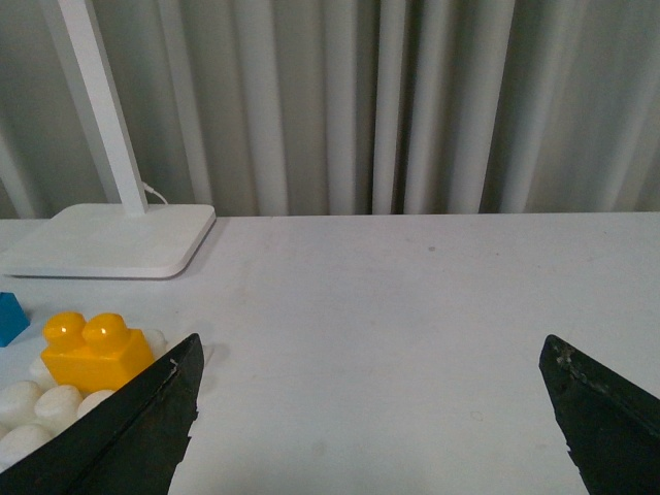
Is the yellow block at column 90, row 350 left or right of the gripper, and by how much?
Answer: Should be 6.5 inches to the left.
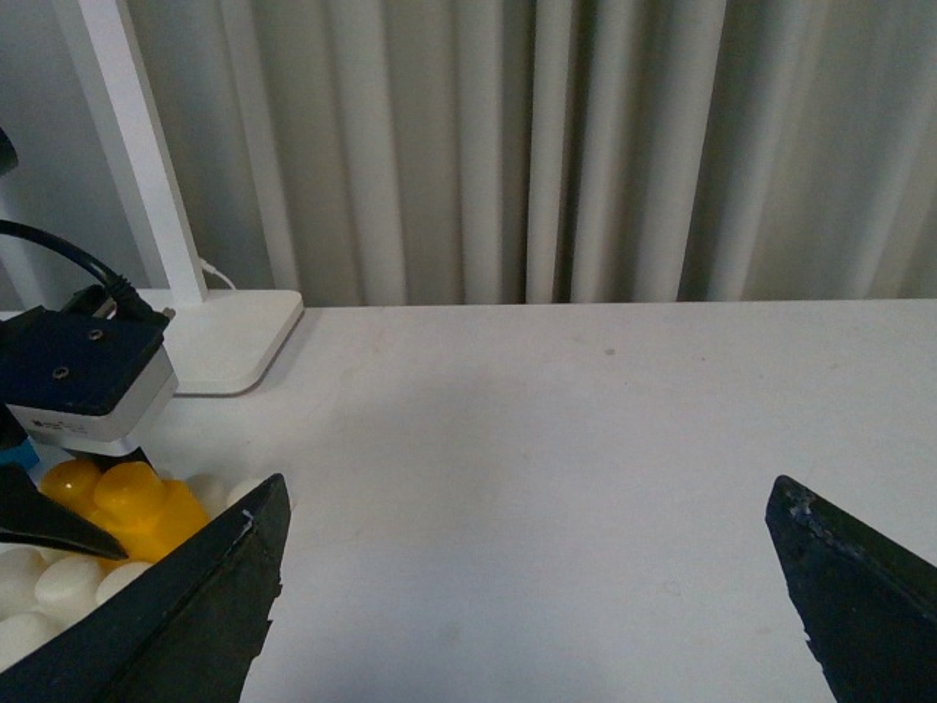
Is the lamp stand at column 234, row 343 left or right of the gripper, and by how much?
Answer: Should be 7.8 inches to the left.
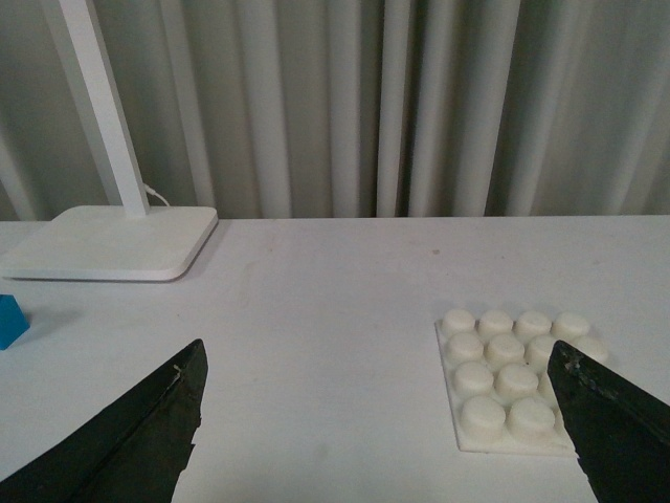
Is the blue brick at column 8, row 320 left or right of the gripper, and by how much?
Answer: Should be 11.4 inches to the left.
